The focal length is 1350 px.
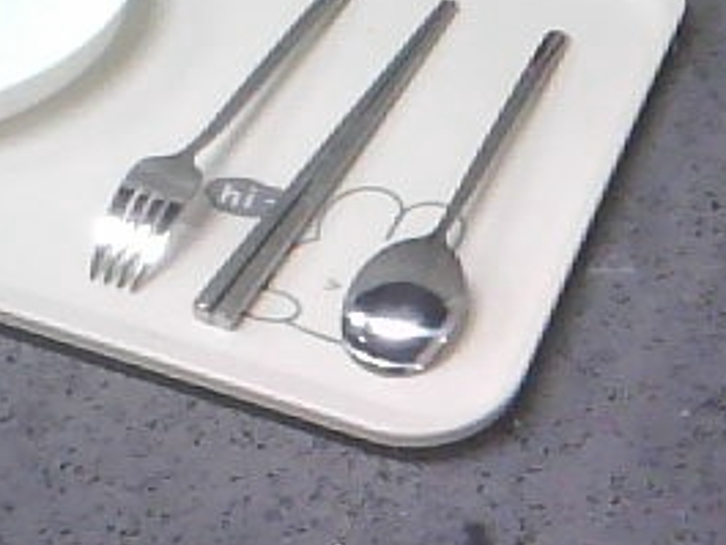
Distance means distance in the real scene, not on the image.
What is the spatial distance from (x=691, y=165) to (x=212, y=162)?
16.8 cm

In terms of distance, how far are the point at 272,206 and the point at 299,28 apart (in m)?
0.100

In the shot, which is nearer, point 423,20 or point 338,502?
point 338,502

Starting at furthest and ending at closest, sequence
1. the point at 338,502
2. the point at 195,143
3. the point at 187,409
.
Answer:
the point at 195,143 → the point at 187,409 → the point at 338,502

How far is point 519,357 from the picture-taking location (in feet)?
1.305

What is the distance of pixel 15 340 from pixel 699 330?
21.1 cm

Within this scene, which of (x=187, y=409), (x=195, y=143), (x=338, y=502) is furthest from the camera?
(x=195, y=143)

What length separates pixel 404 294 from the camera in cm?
41.3

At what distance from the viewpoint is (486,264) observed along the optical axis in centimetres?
43.8

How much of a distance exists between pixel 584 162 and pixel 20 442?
0.211 m

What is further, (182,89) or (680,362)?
(182,89)

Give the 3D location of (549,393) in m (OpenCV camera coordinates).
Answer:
(0.056, 0.036, 0.400)

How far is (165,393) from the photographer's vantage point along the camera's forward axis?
1.322ft

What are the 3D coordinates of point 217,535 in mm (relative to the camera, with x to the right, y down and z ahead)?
(-39, 71, 366)

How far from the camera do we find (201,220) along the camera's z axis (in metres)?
0.453

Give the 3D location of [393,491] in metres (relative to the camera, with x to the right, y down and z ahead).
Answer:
(0.008, 0.061, 0.376)

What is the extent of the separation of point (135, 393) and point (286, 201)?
8.7 centimetres

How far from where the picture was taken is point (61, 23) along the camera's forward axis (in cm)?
52.2

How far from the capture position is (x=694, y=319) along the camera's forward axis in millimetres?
420

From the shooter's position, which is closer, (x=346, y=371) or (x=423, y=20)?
(x=346, y=371)

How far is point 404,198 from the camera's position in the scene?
460 mm

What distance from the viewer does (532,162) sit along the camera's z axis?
0.471 m

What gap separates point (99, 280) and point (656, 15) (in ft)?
0.801
